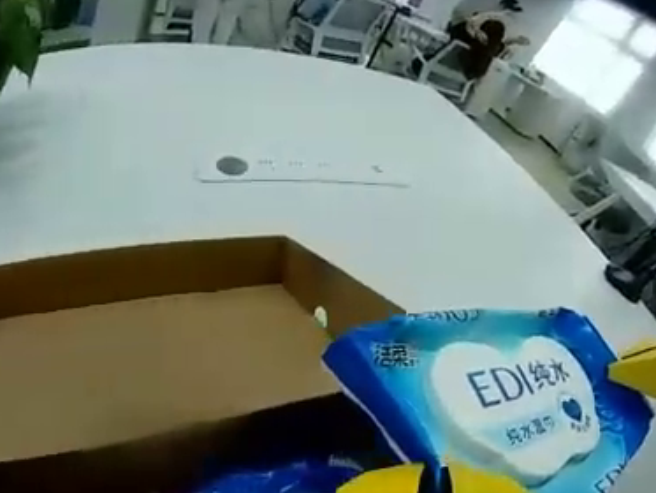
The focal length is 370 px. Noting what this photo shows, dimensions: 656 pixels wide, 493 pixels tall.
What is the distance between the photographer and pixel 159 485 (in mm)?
157

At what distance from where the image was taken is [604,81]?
10.701ft

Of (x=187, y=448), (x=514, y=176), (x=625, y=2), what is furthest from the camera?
(x=625, y=2)

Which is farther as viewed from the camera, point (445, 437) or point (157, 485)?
point (157, 485)

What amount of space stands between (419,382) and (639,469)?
0.381m

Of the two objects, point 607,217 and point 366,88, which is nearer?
point 366,88

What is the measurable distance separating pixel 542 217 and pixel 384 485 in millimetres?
687

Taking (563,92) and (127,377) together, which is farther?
(563,92)

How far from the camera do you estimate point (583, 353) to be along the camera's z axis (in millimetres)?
166

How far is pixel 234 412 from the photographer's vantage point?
0.493ft

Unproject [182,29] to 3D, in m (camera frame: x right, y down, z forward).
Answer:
(-1.205, -1.595, 2.274)

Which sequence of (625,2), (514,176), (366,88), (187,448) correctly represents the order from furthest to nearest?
(625,2) > (366,88) > (514,176) > (187,448)

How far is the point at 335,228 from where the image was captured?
41.2 cm

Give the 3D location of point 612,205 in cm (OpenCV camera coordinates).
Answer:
(168.6, -31.1, 175.5)

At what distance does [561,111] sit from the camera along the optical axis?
375.7 cm

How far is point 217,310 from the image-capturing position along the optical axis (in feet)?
0.830

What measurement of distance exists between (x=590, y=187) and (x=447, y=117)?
1.761 meters

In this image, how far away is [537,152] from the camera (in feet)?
12.000

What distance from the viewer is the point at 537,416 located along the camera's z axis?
4.91 inches

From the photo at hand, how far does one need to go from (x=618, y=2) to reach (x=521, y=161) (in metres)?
2.890

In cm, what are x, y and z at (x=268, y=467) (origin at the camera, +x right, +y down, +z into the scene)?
(-3.9, 11.2, 17.0)

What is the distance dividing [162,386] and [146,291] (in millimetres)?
116

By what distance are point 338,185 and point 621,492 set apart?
49.6 cm
